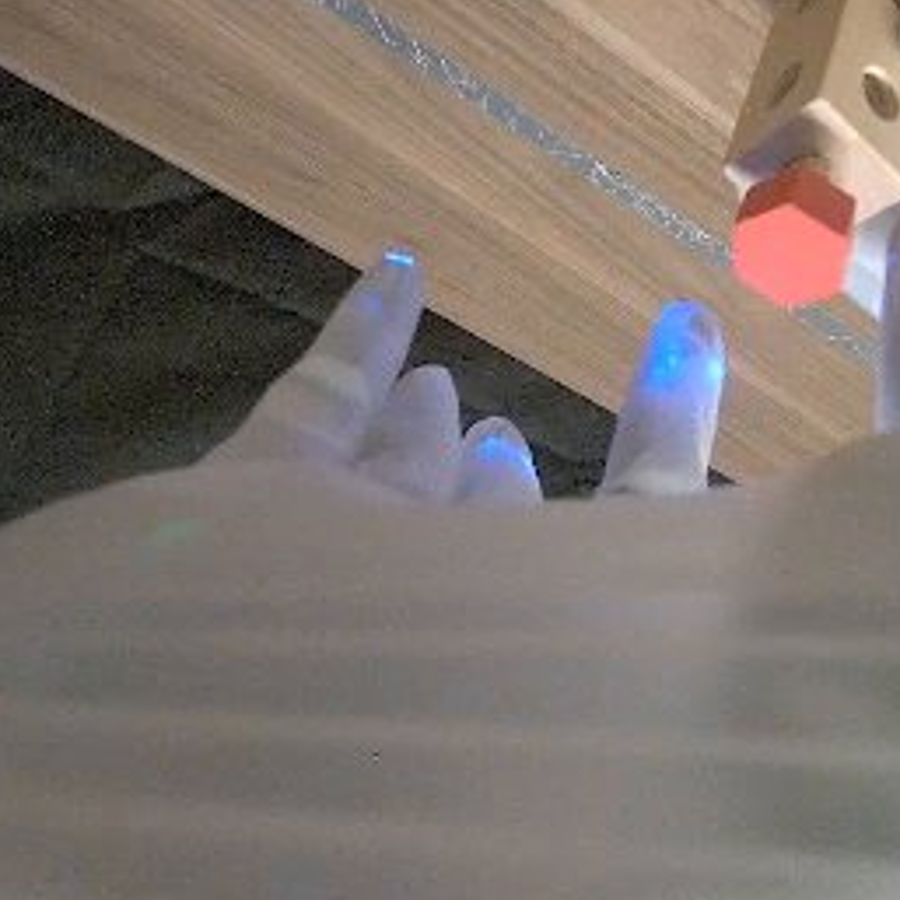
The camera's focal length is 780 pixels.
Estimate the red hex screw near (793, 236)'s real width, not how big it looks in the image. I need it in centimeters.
2.2 cm.
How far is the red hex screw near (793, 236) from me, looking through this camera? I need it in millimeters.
149 mm.
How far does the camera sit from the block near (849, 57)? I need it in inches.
5.8 in.
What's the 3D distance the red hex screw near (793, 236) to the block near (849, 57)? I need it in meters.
0.033 m.
